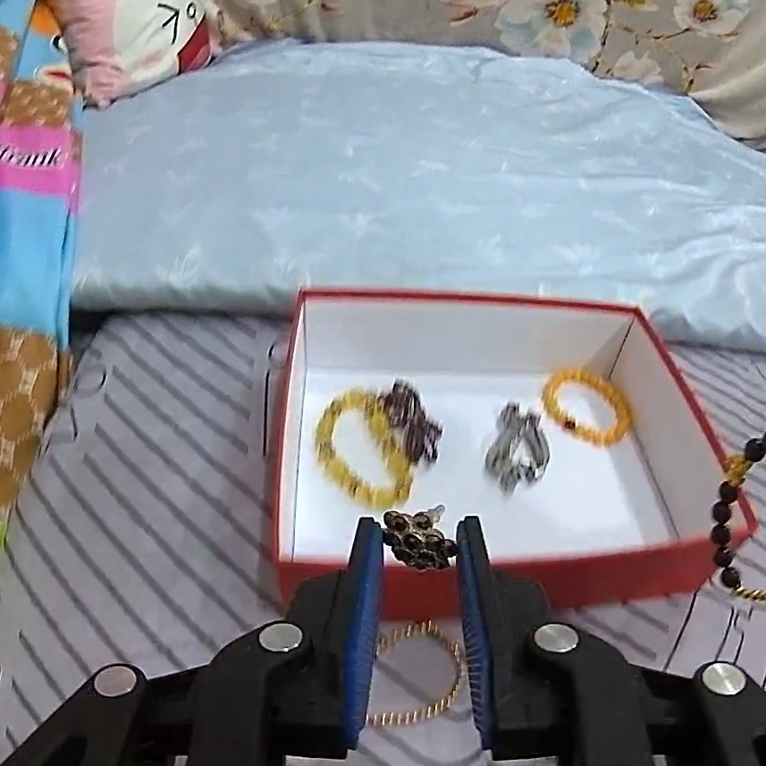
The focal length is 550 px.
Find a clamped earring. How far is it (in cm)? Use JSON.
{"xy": [415, 538], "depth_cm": 12.8}
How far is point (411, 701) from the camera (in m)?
0.22
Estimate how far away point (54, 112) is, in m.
0.45
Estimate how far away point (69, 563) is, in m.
0.24
